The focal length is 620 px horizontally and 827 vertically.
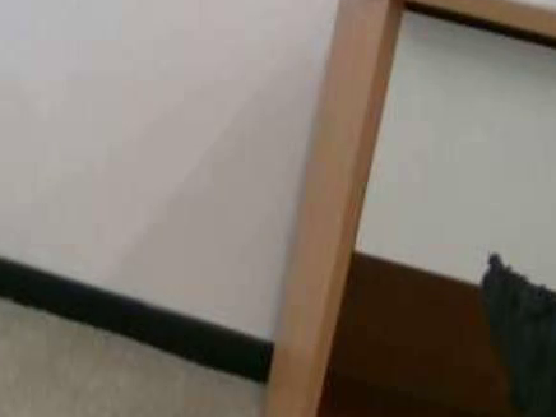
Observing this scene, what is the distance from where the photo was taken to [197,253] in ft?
2.988

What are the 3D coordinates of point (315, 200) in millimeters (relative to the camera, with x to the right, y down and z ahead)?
(39, -5, 708)

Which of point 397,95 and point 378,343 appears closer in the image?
point 397,95

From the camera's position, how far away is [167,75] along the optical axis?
33.90 inches

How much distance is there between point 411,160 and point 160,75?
0.456 m

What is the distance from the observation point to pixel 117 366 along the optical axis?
0.856 metres

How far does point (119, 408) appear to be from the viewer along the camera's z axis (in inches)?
30.64

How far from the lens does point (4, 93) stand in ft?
2.870

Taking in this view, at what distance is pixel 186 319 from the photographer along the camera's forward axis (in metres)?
0.923

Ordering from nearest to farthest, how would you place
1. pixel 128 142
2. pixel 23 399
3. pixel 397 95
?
pixel 397 95 → pixel 23 399 → pixel 128 142

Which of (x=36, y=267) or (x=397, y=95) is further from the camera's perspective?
(x=36, y=267)

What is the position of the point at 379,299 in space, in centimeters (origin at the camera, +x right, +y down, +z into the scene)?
(13.5, 9.4, 86.9)

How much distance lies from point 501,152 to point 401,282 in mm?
375

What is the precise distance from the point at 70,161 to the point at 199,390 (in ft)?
1.031

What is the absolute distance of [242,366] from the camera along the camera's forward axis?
3.047 feet

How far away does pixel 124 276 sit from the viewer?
92.3 centimetres

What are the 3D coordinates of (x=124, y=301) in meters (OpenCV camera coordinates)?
(-0.233, 0.105, 0.921)

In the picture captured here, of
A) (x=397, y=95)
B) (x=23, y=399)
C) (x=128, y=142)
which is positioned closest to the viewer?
(x=397, y=95)

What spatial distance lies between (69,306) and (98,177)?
161 millimetres

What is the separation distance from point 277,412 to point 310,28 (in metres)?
0.375

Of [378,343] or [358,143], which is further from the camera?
[378,343]

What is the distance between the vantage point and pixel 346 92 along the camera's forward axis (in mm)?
619

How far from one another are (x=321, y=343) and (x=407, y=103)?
0.532ft
